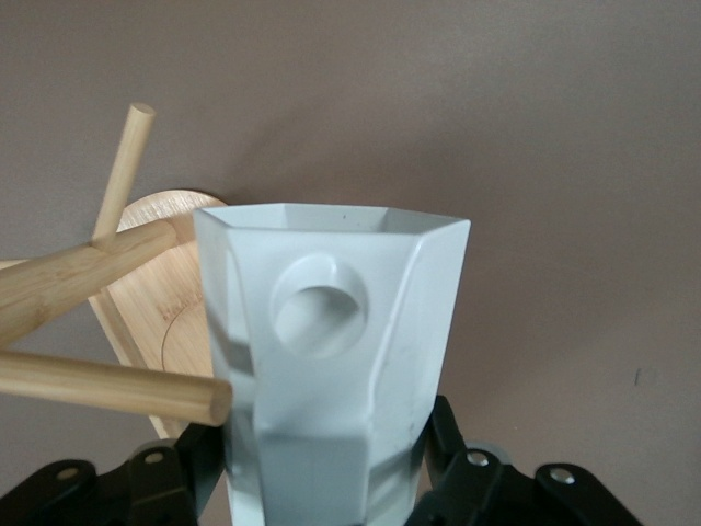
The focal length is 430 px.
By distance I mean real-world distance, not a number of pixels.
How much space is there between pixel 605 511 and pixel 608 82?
0.413 m

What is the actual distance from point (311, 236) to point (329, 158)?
0.283 m

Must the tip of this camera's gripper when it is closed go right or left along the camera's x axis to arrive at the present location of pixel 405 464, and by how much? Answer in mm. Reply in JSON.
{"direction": "right", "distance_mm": 26}

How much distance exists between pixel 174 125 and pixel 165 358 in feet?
0.635

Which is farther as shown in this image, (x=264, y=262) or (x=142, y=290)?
(x=142, y=290)

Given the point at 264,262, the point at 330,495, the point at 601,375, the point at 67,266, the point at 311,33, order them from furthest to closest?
the point at 601,375
the point at 311,33
the point at 67,266
the point at 330,495
the point at 264,262

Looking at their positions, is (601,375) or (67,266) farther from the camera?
(601,375)

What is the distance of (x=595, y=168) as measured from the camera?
1.322ft

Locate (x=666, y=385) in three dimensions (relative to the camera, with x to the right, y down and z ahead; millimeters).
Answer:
(347, 130, 466)

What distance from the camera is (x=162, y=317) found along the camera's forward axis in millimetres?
352

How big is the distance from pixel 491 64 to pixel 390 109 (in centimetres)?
9.8

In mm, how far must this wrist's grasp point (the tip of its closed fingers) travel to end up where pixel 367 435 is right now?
58

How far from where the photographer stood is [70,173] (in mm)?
331

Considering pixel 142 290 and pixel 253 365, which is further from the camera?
pixel 142 290

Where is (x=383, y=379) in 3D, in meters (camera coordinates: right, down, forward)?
(0.008, 0.028, 0.107)

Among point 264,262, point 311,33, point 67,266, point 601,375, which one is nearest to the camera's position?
point 264,262

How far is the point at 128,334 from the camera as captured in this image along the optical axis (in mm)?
351

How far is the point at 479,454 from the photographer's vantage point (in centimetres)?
11.3

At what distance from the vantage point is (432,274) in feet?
0.345

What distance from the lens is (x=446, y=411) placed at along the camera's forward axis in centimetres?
14.1

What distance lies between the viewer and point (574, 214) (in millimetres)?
408

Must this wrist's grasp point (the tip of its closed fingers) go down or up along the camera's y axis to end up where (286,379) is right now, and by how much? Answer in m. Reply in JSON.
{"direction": "up", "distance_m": 0.035}

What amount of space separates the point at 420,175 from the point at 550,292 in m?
0.178

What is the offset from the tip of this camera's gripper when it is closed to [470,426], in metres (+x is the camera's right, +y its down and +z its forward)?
(0.131, 0.102, 0.272)

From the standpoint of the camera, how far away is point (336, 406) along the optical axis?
0.106 metres

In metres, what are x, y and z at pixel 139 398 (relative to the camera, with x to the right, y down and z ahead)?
(-0.045, 0.028, 0.089)

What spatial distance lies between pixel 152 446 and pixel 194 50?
0.313 metres
